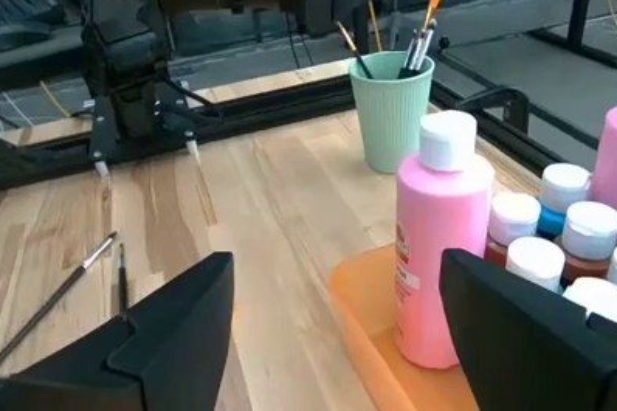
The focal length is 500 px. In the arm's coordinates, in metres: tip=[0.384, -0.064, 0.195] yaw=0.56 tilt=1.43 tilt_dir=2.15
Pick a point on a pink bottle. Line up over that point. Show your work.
Pink bottle: at (445, 174)
Spot straight below the gripper: below the image
Gap right in the image ≈ 0.055 m
Gap up in the image ≈ 0.133 m
Image right, in the arm's axes = (cos(yaw), sin(yaw)) = (cos(0.56), sin(0.56)) = (0.847, 0.531)
Image up, in the arm's axes = (-sin(yaw), cos(yaw)) = (-0.531, 0.847)
Move = gap right × image right + gap up × image up = 0.055 × (0.847, 0.531) + 0.133 × (-0.531, 0.847) = (-0.024, 0.142) m
Target = tip + move = (0.384, -0.064) + (-0.024, 0.142) = (0.360, 0.078) m
Distance to move = √((-0.024)² + 0.142²) = 0.144 m
Lined up before moving (within 0.02 m)? 0.144 ≥ 0.02, so no
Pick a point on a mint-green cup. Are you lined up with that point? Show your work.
Mint-green cup: at (392, 101)
Spot straight below the gripper: below the image
Gap right in the image ≈ 0.064 m
Gap up in the image ≈ 0.360 m
Image right, in the arm's axes = (cos(yaw), sin(yaw)) = (cos(0.56), sin(0.56)) = (0.847, 0.531)
Image up, in the arm's axes = (-sin(yaw), cos(yaw)) = (-0.531, 0.847)
Move = gap right × image right + gap up × image up = 0.064 × (0.847, 0.531) + 0.360 × (-0.531, 0.847) = (-0.137, 0.339) m
Target = tip + move = (0.384, -0.064) + (-0.137, 0.339) = (0.247, 0.275) m
Distance to move = √((-0.137)² + 0.339²) = 0.366 m
Lined up (within 0.02 m)? 0.366 ≥ 0.02, so no
